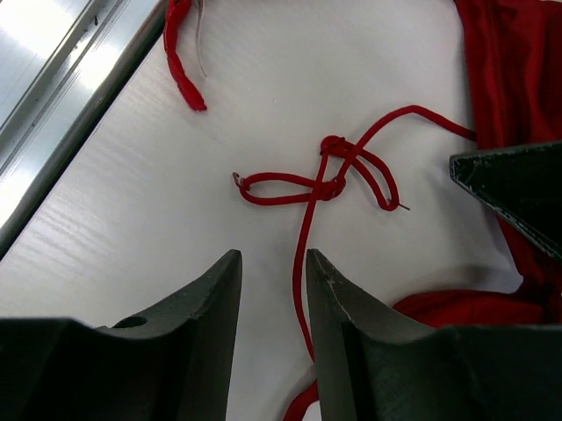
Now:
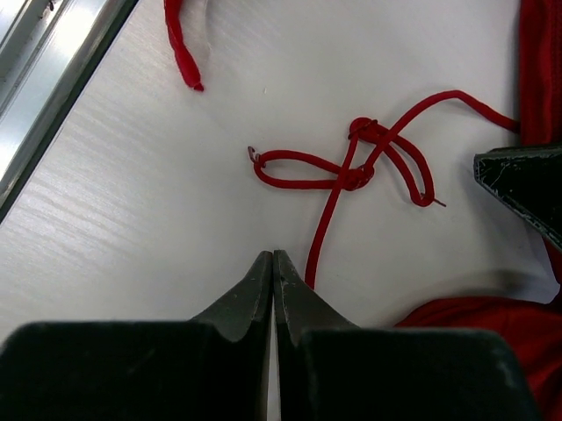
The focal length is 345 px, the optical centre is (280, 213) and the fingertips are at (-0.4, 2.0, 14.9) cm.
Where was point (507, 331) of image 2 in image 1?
[475, 316]
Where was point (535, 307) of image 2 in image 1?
[500, 297]
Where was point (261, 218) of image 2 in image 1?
[247, 232]
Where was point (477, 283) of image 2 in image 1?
[446, 278]
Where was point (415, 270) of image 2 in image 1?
[387, 268]
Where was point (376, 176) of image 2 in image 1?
[347, 186]
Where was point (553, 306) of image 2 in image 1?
[518, 295]
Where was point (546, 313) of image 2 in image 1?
[510, 302]
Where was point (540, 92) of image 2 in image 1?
[489, 104]
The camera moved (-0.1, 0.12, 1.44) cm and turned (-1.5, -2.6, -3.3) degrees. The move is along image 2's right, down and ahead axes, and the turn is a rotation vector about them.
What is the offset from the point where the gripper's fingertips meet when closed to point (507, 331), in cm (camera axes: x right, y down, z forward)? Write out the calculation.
Same point in image 1: (475, 316)
Lens distortion: small
Corrected for the turn = (475, 316) rotated by (1.5, 2.6, 3.3) degrees = (488, 321)
Disparity in x = 488 − 507 = -19 px
Pixels from centre = 488 − 280 = 208 px
Depth = (focal length × move right − pixels from centre × move ahead) ÷ disparity = (345 × (-0.1) − 208 × 1.44) ÷ (-19) = (-34.5 − 299.52) ÷ (-19) = -334.02 ÷ (-19) = 17.6 cm
Right of the camera = (x − centre x) × depth ÷ focal length = (507 − 280) × 17.6 ÷ 345 = 11.6 cm
Down from the camera = (y − centre y) × depth ÷ focal length = (331 − 213) × 17.6 ÷ 345 = 6.0 cm
From the fingertips = (right, down, depth) − fingertips = (11.6, 6.0, 17.6) − (-0.4, 2.0, 14.9) = (12.0, 4.0, 2.7) cm
Between the fingers? no
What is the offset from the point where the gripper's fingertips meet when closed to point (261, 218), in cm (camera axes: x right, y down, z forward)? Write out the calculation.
Same point in image 1: (247, 232)
Lens distortion: small
Corrected for the turn = (247, 232) rotated by (1.5, 2.6, 3.3) degrees = (262, 221)
Disparity in y = 221 − 218 = 3 px, too small to triangulate
Depth by eye ≈ 14.7 cm
Right of the camera = (x − centre x) × depth ÷ focal length = (261 − 280) × 14.7 ÷ 345 = -0.8 cm
Down from the camera = (y − centre y) × depth ÷ focal length = (218 − 213) × 14.7 ÷ 345 = 0.2 cm
From the fingertips = (right, down, depth) − fingertips = (-0.8, 0.2, 14.7) − (-0.4, 2.0, 14.9) = (-0.4, -1.8, -0.2) cm
Between the fingers? maybe
